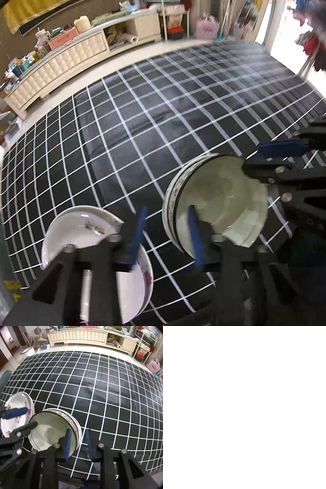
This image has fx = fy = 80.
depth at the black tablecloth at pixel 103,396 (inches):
10.4
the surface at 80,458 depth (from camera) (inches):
7.6
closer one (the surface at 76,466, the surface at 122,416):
surface at 76,466
